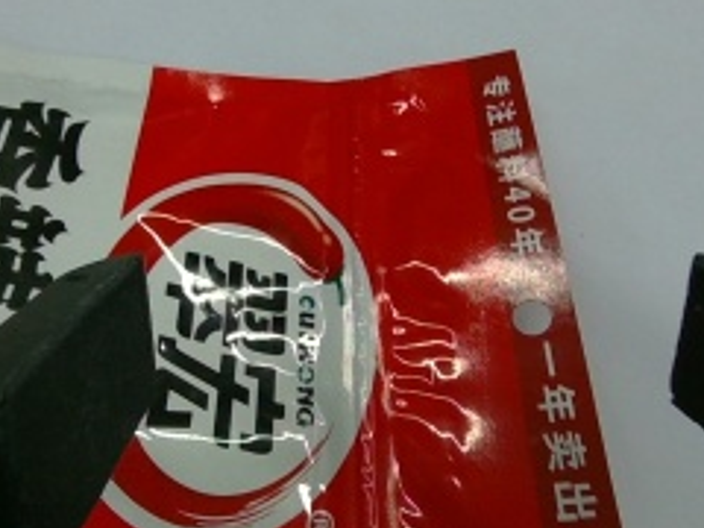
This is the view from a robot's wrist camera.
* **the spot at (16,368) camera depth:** 65mm
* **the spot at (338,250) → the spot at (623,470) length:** 81mm
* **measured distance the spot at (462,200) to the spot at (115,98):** 92mm
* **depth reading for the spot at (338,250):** 151mm
